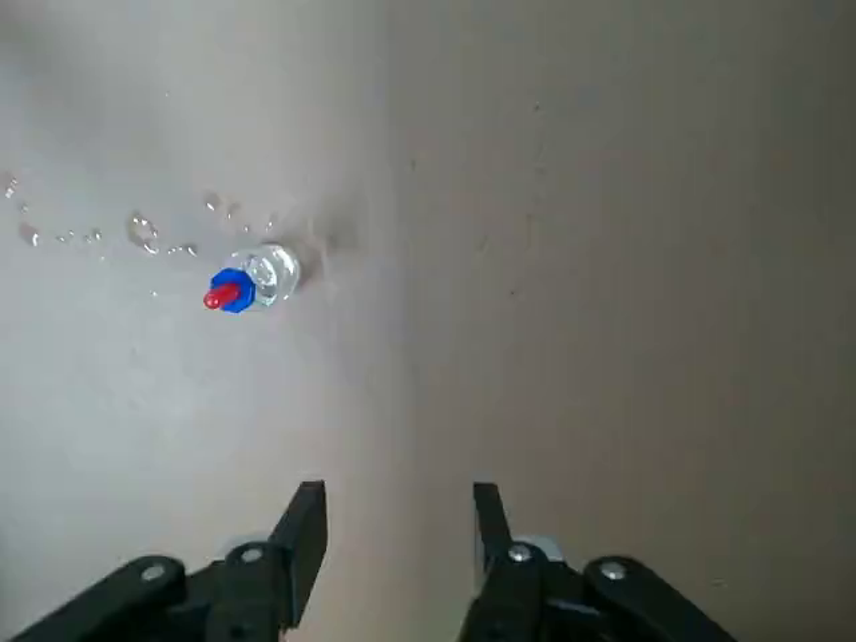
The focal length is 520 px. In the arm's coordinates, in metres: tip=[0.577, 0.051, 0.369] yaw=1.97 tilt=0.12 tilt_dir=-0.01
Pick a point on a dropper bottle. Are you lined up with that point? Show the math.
Dropper bottle: at (254, 281)
Where the gripper would land: (440, 295)
Offset right in the picture ≈ -0.147 m
Offset up in the picture ≈ 0.027 m
Picture right, in the arm's axes = (cos(yaw), sin(yaw)) = (cos(1.97), sin(1.97)) = (-0.389, 0.921)
Picture up, in the arm's axes = (-sin(yaw), cos(yaw)) = (-0.921, -0.389)
Move = offset right · picture right + offset up · picture up = -0.147 · (-0.389, 0.921) + 0.027 · (-0.921, -0.389) = (0.032, -0.146) m
Target = tip + move = (0.577, 0.051) + (0.032, -0.146) = (0.609, -0.095) m
Distance to move = √(0.032² + (-0.146)²) = 0.149 m
Lined up (within 0.02 m)? 0.149 ≥ 0.02, so no
